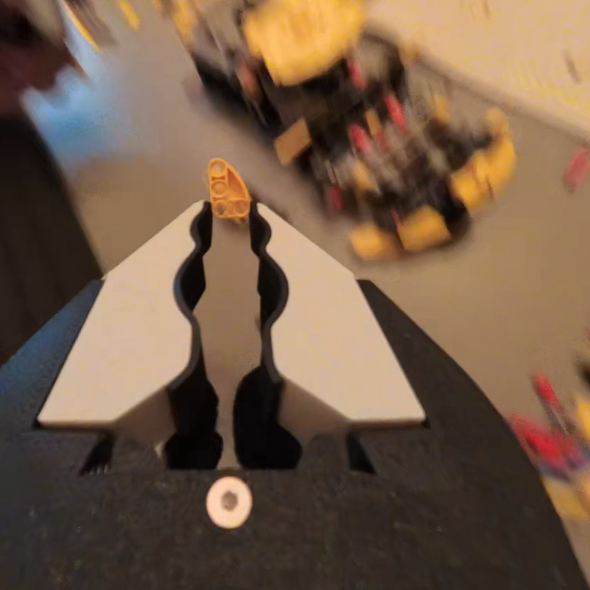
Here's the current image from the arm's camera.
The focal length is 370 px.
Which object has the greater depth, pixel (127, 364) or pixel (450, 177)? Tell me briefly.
Between pixel (127, 364) and pixel (450, 177), the one lying at greater depth is pixel (450, 177).
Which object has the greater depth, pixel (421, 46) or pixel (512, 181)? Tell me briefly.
Between pixel (421, 46) and pixel (512, 181), the one lying at greater depth is pixel (421, 46).
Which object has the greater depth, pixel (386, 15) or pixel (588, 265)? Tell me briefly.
Between pixel (386, 15) and pixel (588, 265), the one lying at greater depth is pixel (386, 15).
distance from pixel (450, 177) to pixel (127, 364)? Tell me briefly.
Pixel (450, 177) and pixel (127, 364) sit about 19.8 cm from each other.
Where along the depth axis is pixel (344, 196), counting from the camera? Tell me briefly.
The range from the camera to pixel (344, 196) is 24.5 cm.
